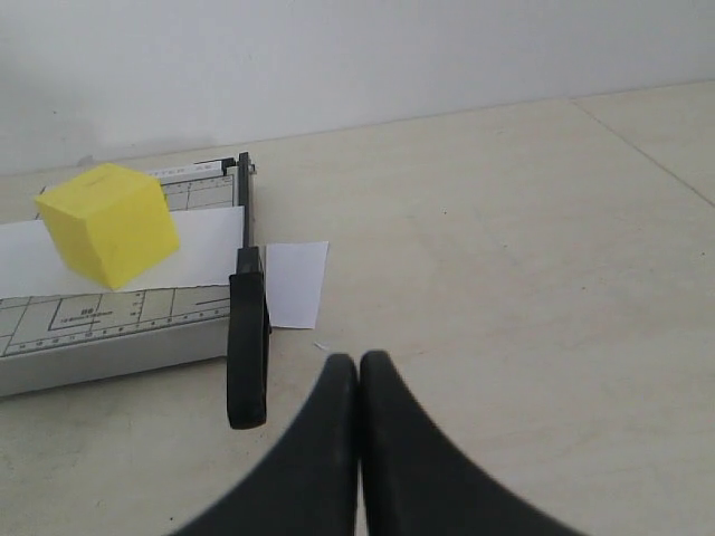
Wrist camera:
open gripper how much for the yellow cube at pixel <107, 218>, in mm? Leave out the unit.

86

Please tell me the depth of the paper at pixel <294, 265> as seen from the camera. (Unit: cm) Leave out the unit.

46.5

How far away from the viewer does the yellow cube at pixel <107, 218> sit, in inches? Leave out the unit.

14.6

